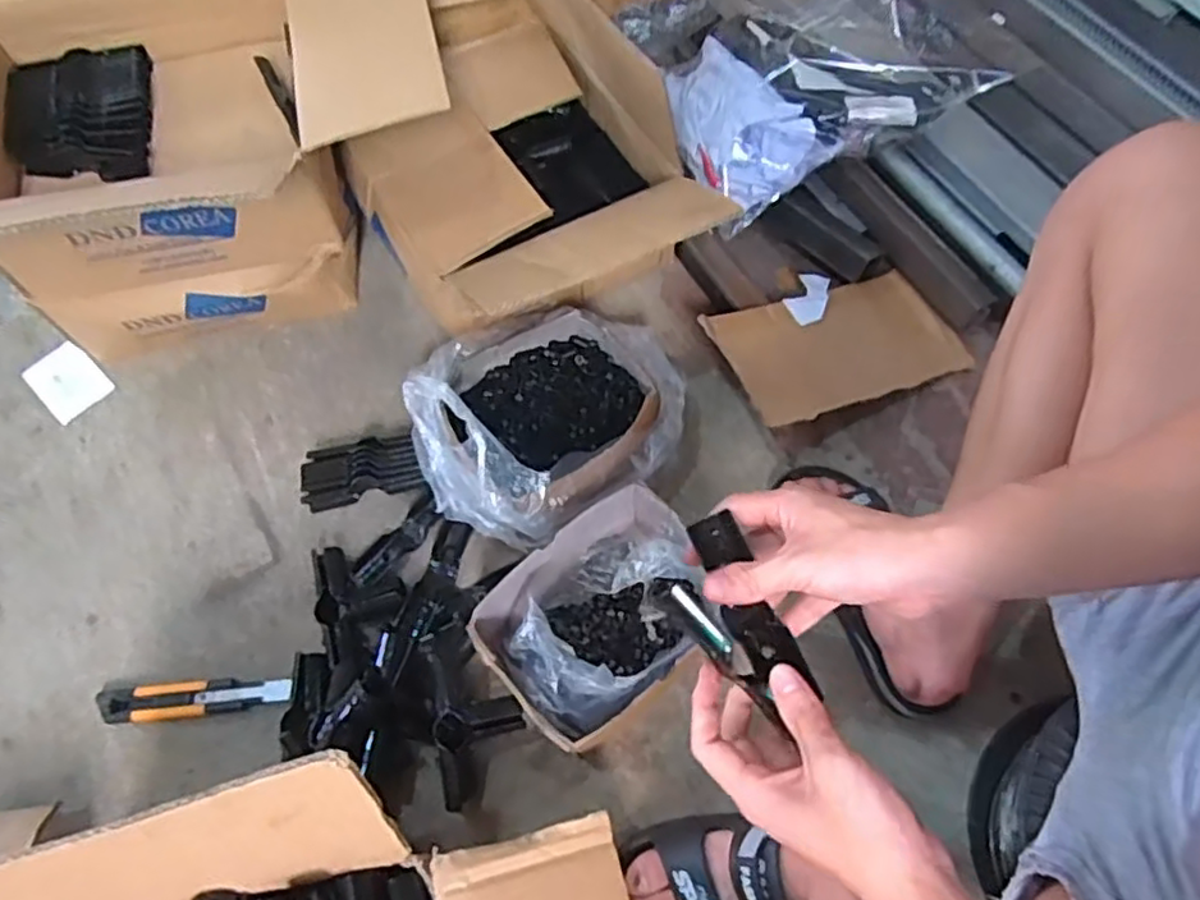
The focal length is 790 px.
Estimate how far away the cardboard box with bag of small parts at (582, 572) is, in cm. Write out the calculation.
Opposite edges: (510, 694), (683, 525)
Physical size ≈ 21.7 cm
Size in pixels = √((683 − 510)² + (694 − 525)²) = 242 px
Depth = focal length × physical size / size in pixels = 790 × 21.7 / 242 = 70.8 cm
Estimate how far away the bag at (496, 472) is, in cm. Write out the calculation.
Opposite edges: (428, 484), (657, 340)
Physical size ≈ 26.9 cm
Size in pixels = √((657 − 428)² + (484 − 340)²) = 271 px
Depth = focal length × physical size / size in pixels = 790 × 26.9 / 271 = 78.4 cm
